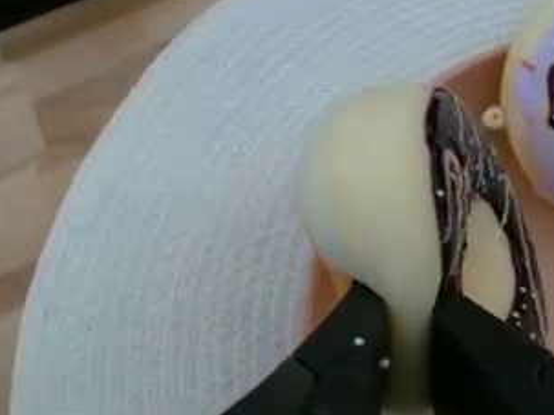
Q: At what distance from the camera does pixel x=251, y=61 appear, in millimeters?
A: It's 224 mm away.
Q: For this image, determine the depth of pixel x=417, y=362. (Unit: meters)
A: Roughly 0.094 m.
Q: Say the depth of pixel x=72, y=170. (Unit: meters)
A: Around 0.218 m.
